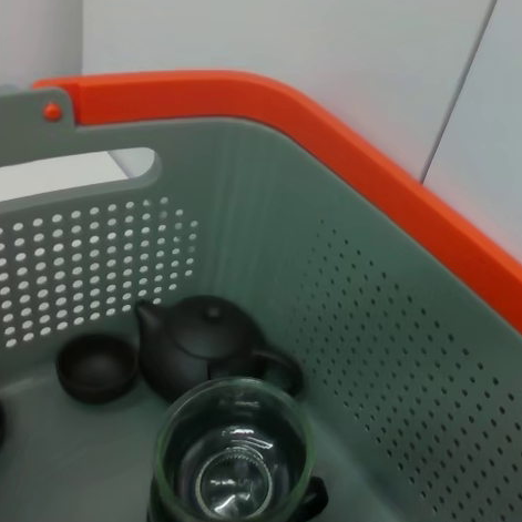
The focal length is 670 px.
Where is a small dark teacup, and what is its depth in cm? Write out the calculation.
Position in the image: (98, 366)
Endpoints: (57, 369), (137, 369)
Size in the image = 137 - 57 = 80 px
True size ~ 4.9 cm
Depth = focal length * true size / size in the image = 670 * 4.9 / 80 = 41.0 cm
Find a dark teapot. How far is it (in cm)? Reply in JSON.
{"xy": [210, 344], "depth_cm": 42.5}
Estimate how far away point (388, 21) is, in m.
0.35
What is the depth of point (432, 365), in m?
0.36
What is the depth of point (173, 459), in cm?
34.0
